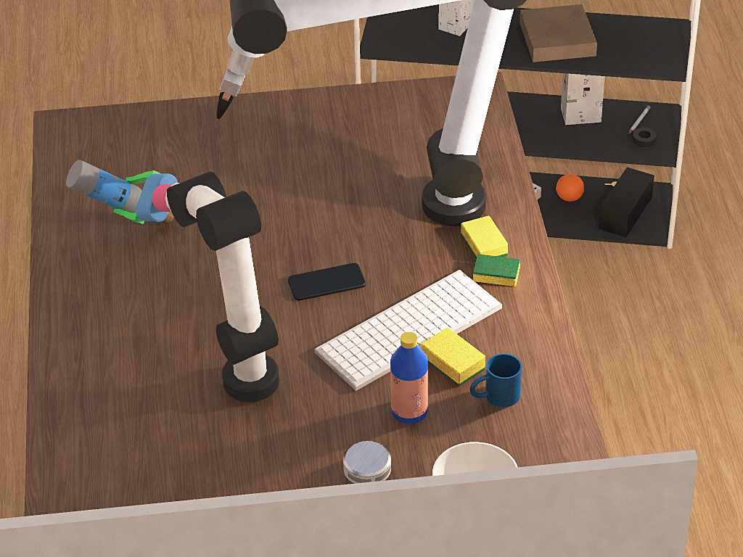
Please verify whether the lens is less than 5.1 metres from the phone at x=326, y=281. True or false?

True.

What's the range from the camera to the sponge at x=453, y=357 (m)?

3.61

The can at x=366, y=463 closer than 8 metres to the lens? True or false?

True.

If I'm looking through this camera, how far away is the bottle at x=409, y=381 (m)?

3.46

